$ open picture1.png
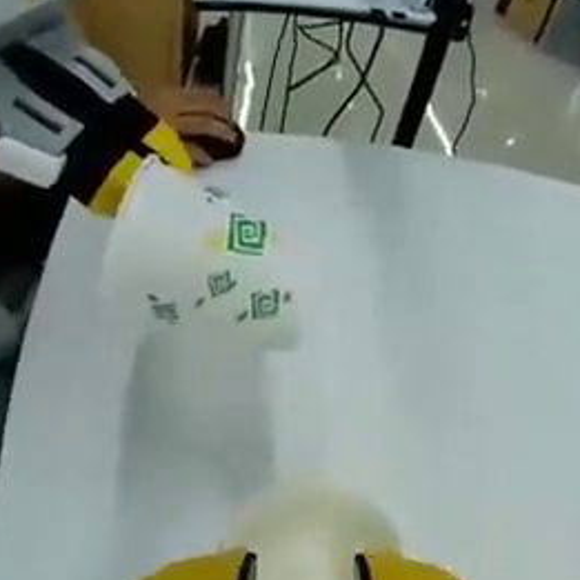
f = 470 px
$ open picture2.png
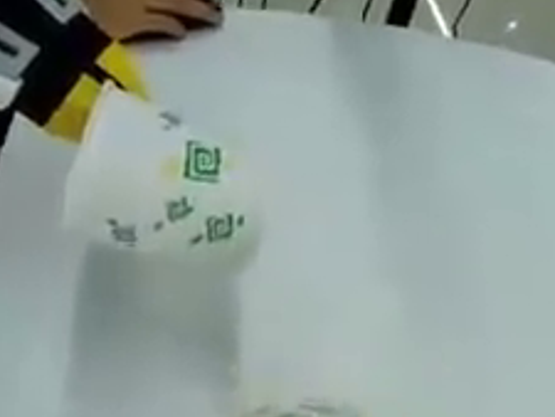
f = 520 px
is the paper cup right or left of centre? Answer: Left.
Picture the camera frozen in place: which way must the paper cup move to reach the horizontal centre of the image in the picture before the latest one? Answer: Right.
